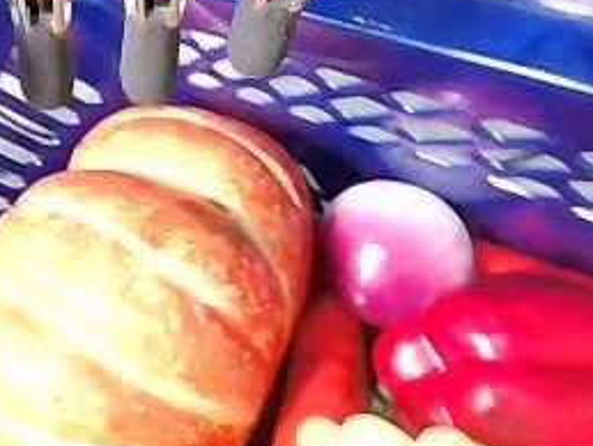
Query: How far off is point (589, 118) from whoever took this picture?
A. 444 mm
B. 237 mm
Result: B
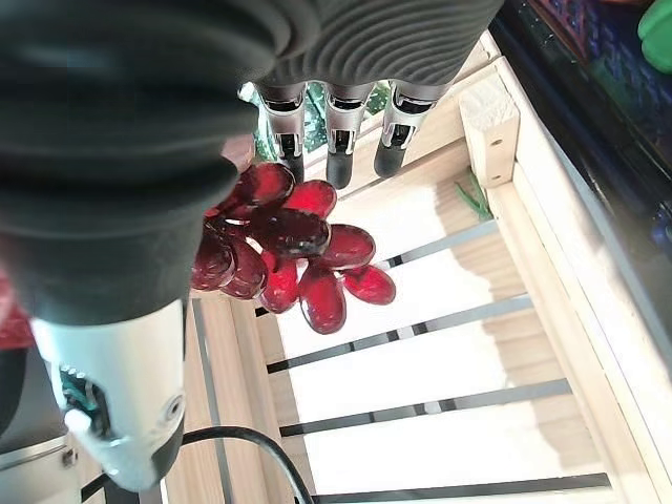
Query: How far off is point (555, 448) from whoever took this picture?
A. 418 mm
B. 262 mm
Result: B
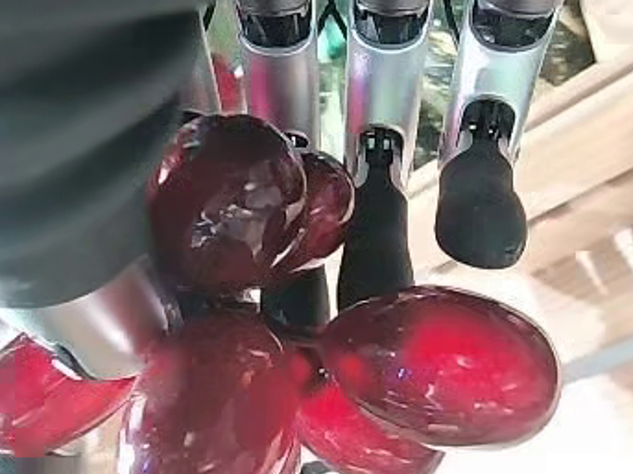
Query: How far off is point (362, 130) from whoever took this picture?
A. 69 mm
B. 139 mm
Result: B
